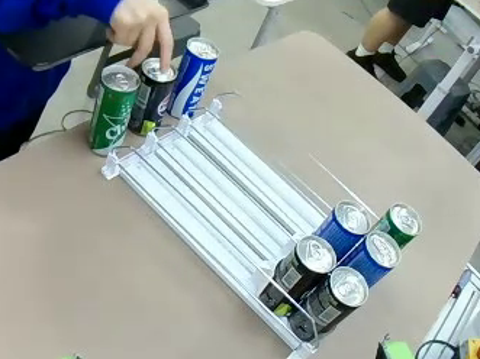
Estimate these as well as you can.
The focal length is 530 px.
the blue can at (345, 226) camera distance	0.619 m
the green can at (400, 223) camera distance	0.654 m
width of the blue can at (345, 226)	0.060 m
